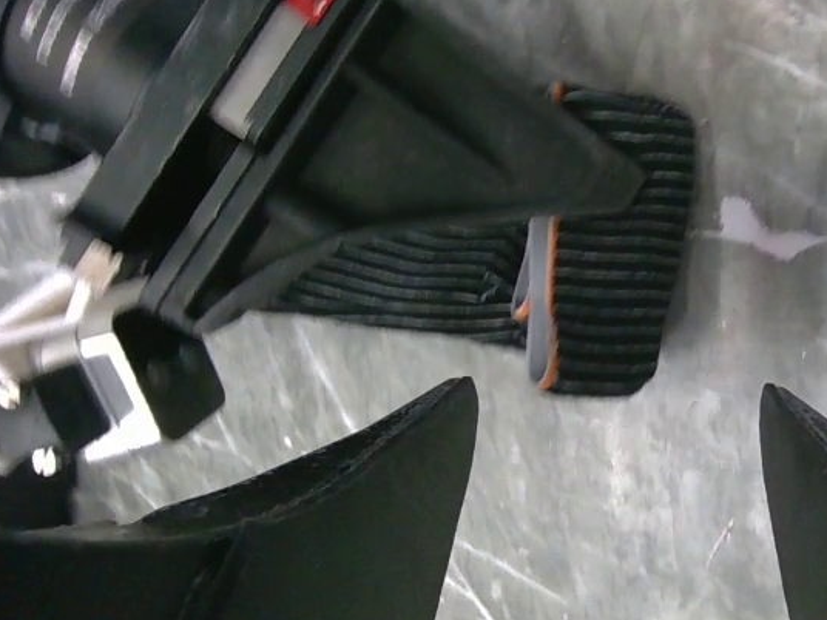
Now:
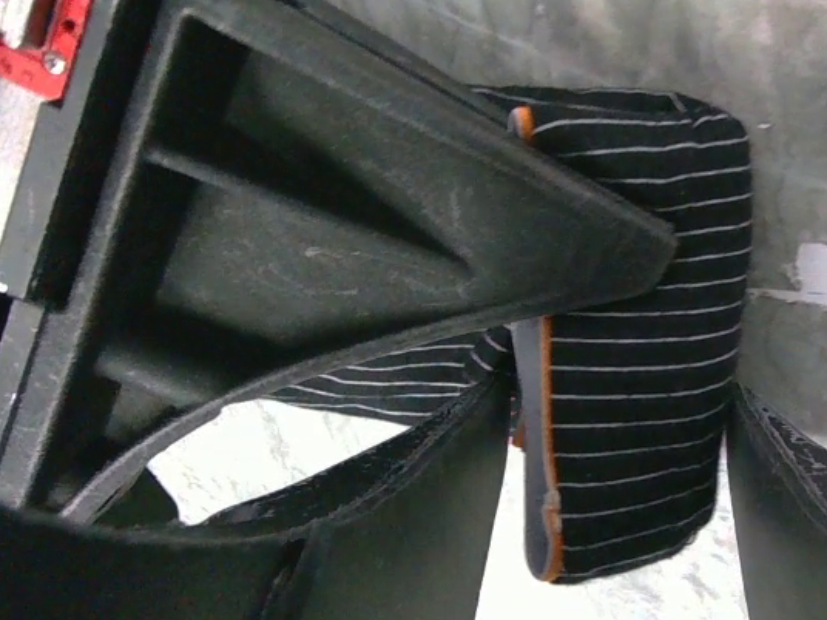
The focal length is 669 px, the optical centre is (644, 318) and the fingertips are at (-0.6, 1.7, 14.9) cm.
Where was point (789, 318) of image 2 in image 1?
[714, 250]
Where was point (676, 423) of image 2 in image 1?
[637, 295]
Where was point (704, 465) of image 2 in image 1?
[653, 329]
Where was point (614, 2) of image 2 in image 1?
[614, 41]
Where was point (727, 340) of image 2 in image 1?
[673, 249]
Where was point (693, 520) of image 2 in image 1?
[641, 369]
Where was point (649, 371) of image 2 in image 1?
[621, 258]
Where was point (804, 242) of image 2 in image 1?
[726, 197]
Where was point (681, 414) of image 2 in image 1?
[640, 290]
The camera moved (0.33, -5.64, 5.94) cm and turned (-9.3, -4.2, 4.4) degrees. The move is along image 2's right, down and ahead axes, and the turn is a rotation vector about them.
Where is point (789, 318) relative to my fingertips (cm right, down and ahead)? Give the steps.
In image 1: (714, 250)
Lens distortion: small
Corrected for the turn = (714, 250) rotated by (9.3, 4.2, -4.4) degrees = (757, 129)
Parallax in y = 129 - 318 = -189 px
Pixels from centre = 129 - 318 = -189 px
Depth = (focal length × move down - pixels from centre × move ahead) / parallax = (669 × (-5.64) - (-189) × 5.94) / (-189) = (-3773.16 - (-1122.66)) / (-189) = -2650.5 / (-189) = 14.0 cm
Right of the camera = (x - centre x) × depth / focal length = (789 - 644) × 14.0 / 669 = 3.0 cm
Down from the camera = (y - centre y) × depth / focal length = (318 - 318) × 14.0 / 669 = 0.0 cm
From the fingertips = (right, down, depth) - fingertips = (3.0, 0.0, 14.0) - (-0.6, 1.7, 14.9) = (3.6, -1.7, -0.9) cm
Between the fingers? no
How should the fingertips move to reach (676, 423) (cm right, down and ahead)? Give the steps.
In image 1: (637, 295)
Lens distortion: small
Corrected for the turn = (637, 295) rotated by (9.3, 4.2, -4.4) degrees = (680, 183)
Parallax in y = 183 - 423 = -240 px
Pixels from centre = 183 - 318 = -135 px
Depth = (focal length × move down - pixels from centre × move ahead) / parallax = (669 × (-5.64) - (-135) × 5.94) / (-240) = (-3773.16 - (-801.9)) / (-240) = -2971.26 / (-240) = 12.4 cm
Right of the camera = (x - centre x) × depth / focal length = (676 - 644) × 12.4 / 669 = 0.6 cm
Down from the camera = (y - centre y) × depth / focal length = (423 - 318) × 12.4 / 669 = 1.9 cm
From the fingertips = (right, down, depth) - fingertips = (0.6, 1.9, 12.4) - (-0.6, 1.7, 14.9) = (1.2, 0.2, -2.5) cm
Between the fingers? no
